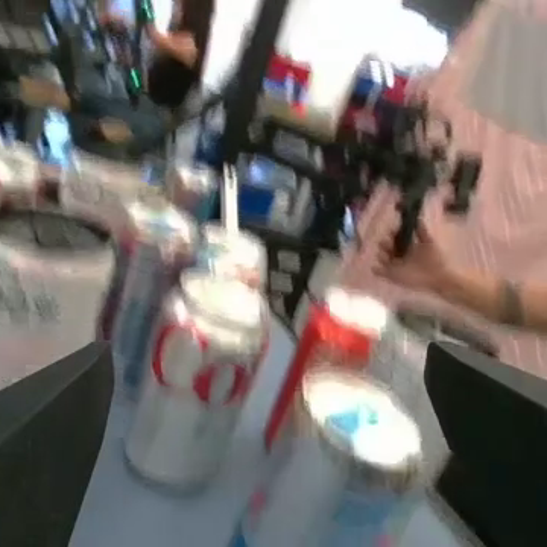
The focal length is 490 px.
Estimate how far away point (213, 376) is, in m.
0.263
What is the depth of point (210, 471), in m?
0.296
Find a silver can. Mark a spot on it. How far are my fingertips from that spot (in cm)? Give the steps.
Where the fingertips would meet: at (270, 364), depth ~ 11.0 cm
Silver can: at (211, 328), depth ~ 25.5 cm
Ahead = object depth - fingertip depth = 25.5 - 11.0 = 14.5 cm
Right of the fingertips ~ -1.7 cm
Down from the fingertips ~ 0.7 cm
Straight-line distance = sqrt(ahead**2 + right**2 + down**2) = sqrt(14.5**2 + (-1.7)**2 + 0.7**2) = 14.6 cm
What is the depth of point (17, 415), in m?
0.070
